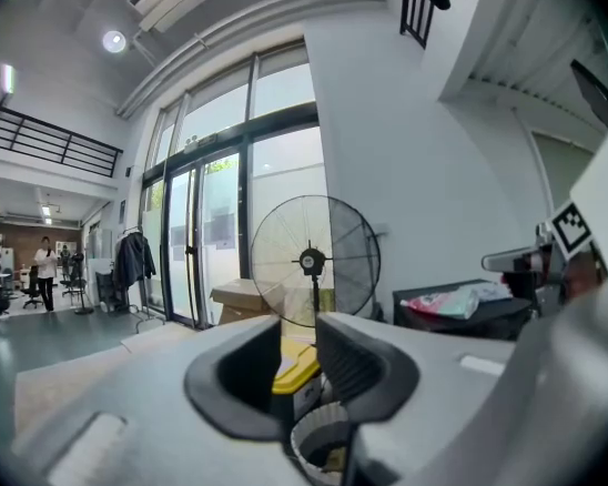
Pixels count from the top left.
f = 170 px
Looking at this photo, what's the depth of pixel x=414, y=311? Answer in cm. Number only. 60.9
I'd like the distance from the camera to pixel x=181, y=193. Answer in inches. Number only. 83.5
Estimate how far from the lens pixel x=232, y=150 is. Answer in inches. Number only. 73.9
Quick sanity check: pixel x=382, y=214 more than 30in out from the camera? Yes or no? yes
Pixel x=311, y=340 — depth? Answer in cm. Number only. 166.6
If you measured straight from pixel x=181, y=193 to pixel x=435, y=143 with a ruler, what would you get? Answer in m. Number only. 3.150
